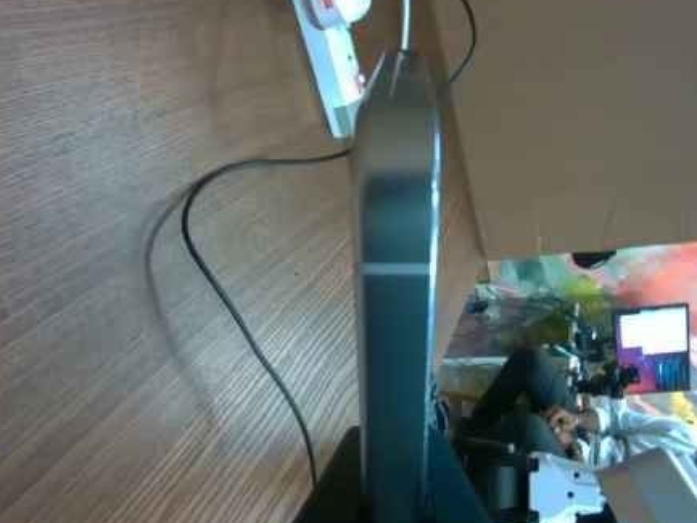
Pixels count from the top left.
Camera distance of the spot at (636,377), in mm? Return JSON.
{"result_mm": 1926}
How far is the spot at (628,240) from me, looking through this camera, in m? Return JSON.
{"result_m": 0.85}
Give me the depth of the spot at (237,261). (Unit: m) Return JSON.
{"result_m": 0.39}
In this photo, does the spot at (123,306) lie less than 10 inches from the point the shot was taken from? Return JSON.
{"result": false}
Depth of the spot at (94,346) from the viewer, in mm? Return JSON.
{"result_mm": 292}
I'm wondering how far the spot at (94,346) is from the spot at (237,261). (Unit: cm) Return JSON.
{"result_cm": 12}
